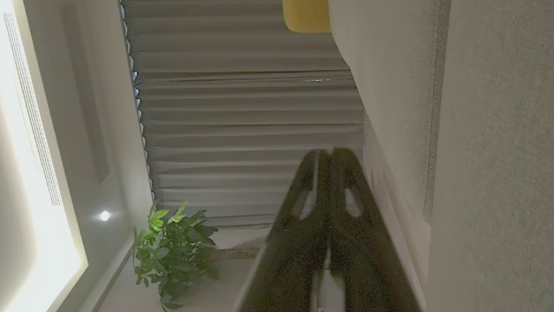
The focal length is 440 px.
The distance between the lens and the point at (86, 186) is 12.2 ft.
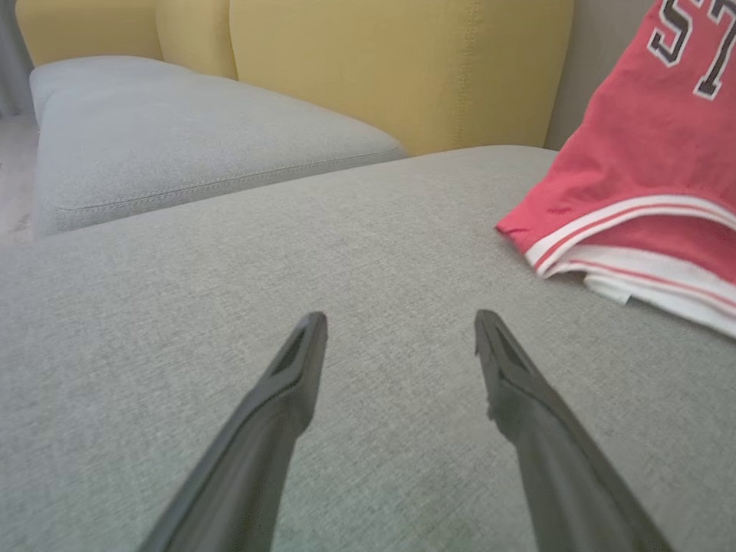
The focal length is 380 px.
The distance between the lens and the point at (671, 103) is 0.7 ft.
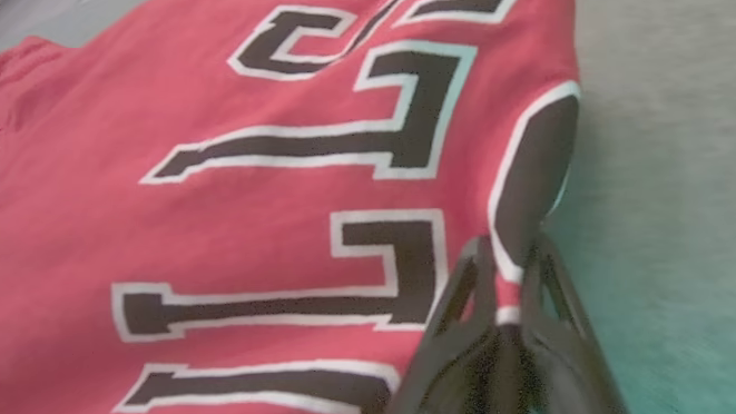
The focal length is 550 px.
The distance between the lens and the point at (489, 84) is 0.3 ft.
